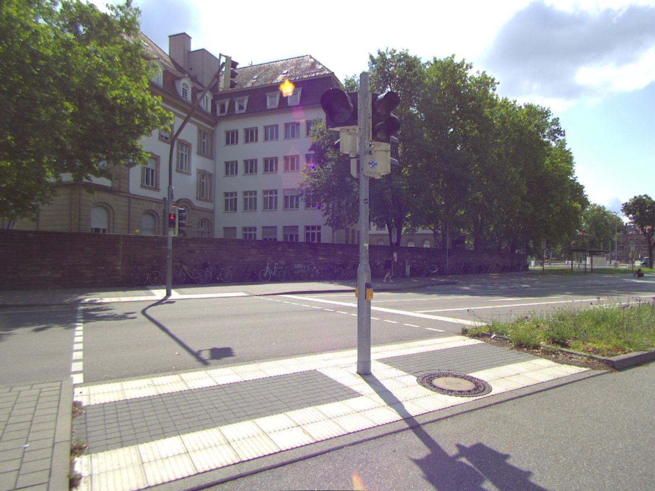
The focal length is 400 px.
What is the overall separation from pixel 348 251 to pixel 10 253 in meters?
18.1

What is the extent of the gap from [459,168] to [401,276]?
795cm

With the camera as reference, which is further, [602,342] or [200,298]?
[200,298]

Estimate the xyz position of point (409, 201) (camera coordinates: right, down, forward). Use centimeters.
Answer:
(530, -276, 2628)

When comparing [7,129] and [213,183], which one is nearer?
[7,129]

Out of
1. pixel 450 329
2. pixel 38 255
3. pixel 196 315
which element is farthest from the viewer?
pixel 38 255

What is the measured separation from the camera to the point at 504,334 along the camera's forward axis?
21.0ft

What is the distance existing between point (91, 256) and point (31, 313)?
836cm

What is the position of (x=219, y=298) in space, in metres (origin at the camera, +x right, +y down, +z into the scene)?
(-3.64, 1.72, 13.56)

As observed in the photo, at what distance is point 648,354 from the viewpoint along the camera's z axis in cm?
579

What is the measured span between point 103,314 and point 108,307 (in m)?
1.93

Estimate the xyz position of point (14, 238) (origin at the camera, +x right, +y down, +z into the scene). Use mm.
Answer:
(-12334, -253, 15846)

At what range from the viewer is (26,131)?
12.9 metres

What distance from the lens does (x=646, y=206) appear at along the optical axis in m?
59.7

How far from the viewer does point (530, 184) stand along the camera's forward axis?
35.9m

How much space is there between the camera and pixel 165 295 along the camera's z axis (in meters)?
15.1

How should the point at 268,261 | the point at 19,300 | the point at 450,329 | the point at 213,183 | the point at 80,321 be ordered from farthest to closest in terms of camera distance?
the point at 213,183 > the point at 268,261 > the point at 19,300 > the point at 80,321 > the point at 450,329

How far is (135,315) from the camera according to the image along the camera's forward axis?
377 inches

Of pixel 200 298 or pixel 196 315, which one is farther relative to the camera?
pixel 200 298

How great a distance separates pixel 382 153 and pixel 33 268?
16933 millimetres

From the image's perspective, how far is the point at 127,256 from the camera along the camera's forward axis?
18.3m

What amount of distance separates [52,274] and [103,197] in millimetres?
15130

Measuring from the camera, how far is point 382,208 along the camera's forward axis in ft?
83.6
